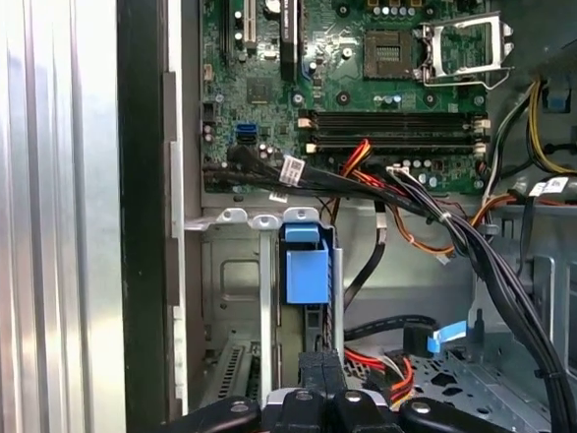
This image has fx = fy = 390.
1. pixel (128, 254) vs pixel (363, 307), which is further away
pixel (363, 307)
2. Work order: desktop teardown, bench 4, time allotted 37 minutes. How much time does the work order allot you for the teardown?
The work order allots 37 minutes.
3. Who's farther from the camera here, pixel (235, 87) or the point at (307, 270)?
pixel (235, 87)
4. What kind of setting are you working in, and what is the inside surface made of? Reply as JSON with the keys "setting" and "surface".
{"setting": "inside an open computer case", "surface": "grey metal"}
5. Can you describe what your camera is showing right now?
I'm looking into an open computer case with a green circuit board at the top, bundles of cables on the right, a blue plastic part in the middle and my black gripper at the bottom edge.
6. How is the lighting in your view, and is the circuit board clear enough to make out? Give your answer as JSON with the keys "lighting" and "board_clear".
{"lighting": "bright, with glare on the metal at the left", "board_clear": true}
